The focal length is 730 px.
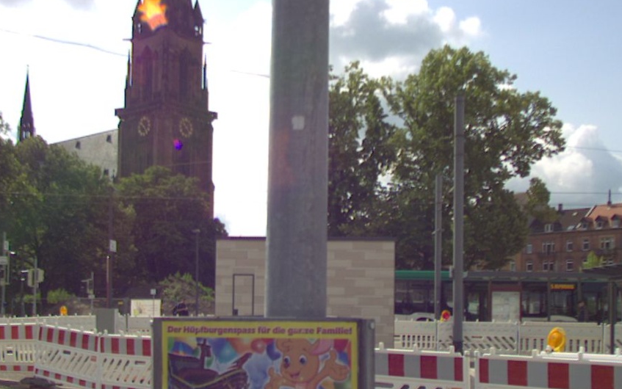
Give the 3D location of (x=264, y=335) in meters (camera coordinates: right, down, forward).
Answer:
(-0.96, 2.78, 14.70)

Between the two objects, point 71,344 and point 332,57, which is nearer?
point 332,57

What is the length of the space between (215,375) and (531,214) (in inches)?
1842

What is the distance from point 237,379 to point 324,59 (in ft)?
43.0

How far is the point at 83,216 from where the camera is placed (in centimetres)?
6895

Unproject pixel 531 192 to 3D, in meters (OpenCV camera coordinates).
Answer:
(16.94, -0.02, 58.87)

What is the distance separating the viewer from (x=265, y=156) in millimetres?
2237

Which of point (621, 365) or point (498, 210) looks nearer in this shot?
point (621, 365)

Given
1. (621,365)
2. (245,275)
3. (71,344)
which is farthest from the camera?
(245,275)

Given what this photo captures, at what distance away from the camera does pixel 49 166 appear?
6416 centimetres

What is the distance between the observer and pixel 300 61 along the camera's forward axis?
2182 mm

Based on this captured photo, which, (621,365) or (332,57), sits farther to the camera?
(621,365)

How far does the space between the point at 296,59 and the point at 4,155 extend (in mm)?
59522

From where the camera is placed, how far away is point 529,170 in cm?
5592

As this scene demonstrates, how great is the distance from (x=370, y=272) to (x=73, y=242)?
5202 cm

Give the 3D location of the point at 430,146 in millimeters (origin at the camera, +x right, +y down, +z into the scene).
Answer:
(8586, -3265, 54913)

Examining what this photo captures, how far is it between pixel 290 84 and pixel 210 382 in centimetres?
1305

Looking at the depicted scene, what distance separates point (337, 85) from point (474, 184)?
5056 centimetres

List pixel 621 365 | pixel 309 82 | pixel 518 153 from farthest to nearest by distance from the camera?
pixel 518 153 > pixel 621 365 > pixel 309 82

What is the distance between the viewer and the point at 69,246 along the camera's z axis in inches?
2461

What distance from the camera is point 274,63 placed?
222cm

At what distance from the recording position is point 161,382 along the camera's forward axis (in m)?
15.6

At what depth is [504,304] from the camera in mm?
31045
